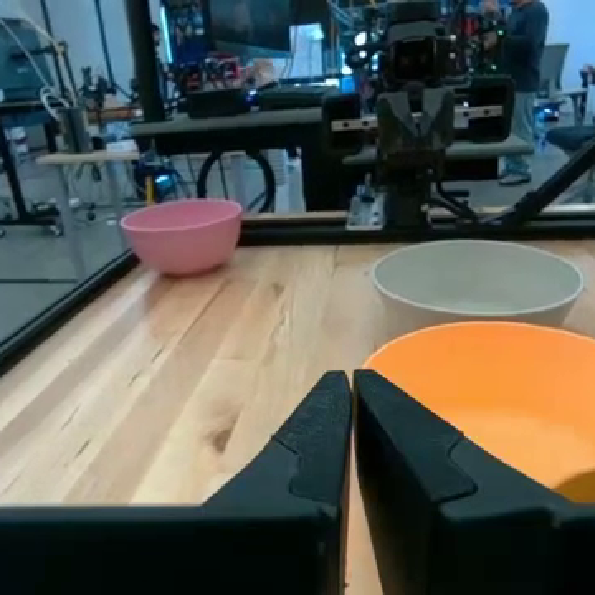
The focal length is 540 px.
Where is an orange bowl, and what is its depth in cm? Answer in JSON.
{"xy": [551, 397], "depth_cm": 34.6}
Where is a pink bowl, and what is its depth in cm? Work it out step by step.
Location: (184, 232)
Endpoints: (128, 238), (238, 238)
Apparent span = 238 - 128 = 110 px
Physical span ~ 13.2 cm
Depth = focal length * physical span / apparent span = 540 * 13.2 / 110 = 64.8 cm
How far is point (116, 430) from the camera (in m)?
0.392
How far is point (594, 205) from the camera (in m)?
0.788
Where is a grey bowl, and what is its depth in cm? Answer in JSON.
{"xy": [466, 280], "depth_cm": 54.0}
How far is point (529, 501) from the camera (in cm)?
5.7
